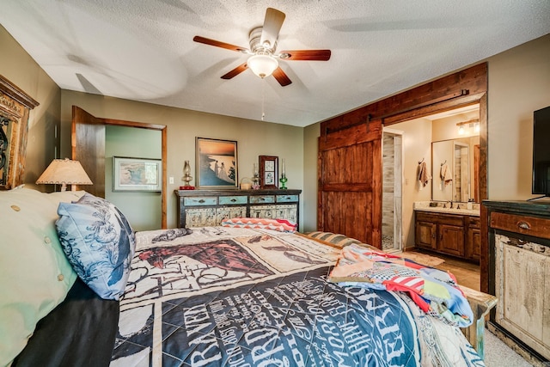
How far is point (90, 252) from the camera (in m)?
0.833
